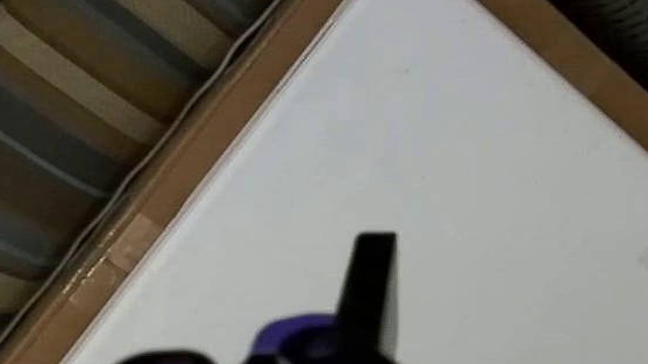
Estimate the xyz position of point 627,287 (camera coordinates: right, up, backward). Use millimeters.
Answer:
(212, -75, -574)

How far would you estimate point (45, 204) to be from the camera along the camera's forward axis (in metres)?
0.574

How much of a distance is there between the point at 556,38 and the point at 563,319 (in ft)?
0.640

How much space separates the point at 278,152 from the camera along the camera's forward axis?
0.534 metres

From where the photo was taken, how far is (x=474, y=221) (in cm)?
55.3

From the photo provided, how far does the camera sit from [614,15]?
619mm

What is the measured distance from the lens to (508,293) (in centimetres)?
56.5

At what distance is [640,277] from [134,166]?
35.3 cm

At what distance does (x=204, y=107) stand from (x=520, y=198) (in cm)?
21.2

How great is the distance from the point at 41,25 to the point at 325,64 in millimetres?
172

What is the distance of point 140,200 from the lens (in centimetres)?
56.6

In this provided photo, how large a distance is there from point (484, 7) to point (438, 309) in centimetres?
20.4

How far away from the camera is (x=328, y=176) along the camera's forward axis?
538 mm

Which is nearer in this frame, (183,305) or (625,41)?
(183,305)

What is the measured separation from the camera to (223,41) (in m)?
0.583

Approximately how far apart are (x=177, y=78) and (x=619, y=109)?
302 millimetres

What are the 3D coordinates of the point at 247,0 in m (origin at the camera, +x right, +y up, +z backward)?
(-0.048, 0.119, -0.577)

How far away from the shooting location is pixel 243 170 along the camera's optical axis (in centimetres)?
53.4

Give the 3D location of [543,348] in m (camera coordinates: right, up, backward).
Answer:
(0.151, -0.115, -0.575)
